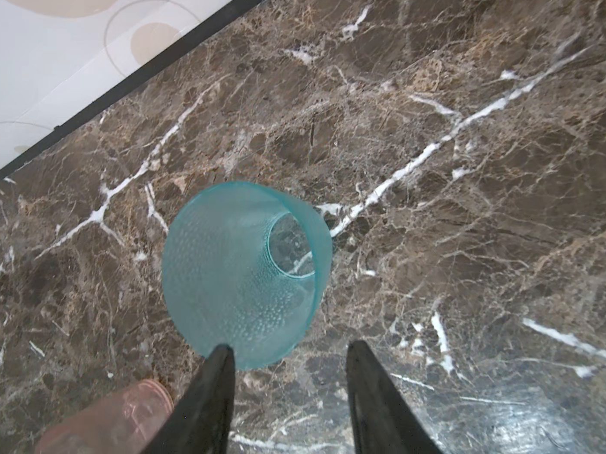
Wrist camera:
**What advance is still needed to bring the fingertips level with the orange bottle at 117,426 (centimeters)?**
about 5.9 cm

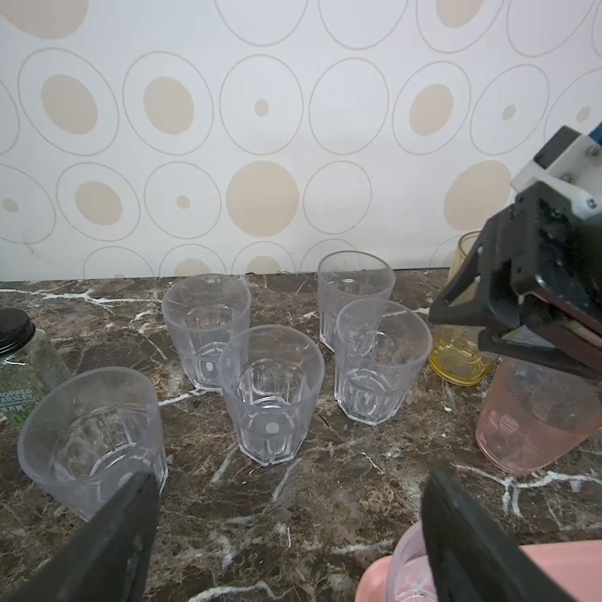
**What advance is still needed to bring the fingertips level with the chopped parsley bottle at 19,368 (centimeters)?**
about 15.9 cm

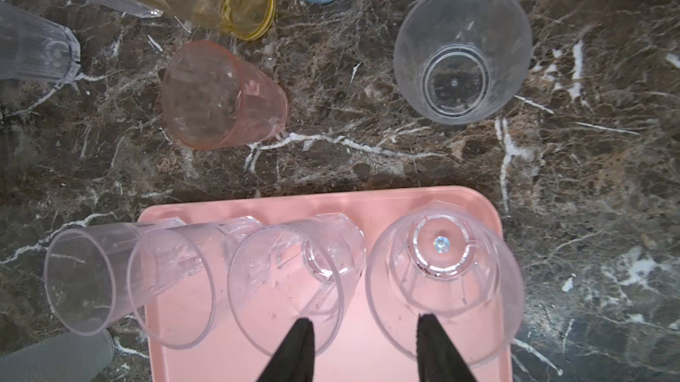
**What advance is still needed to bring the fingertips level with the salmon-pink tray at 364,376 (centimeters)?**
about 9.5 cm

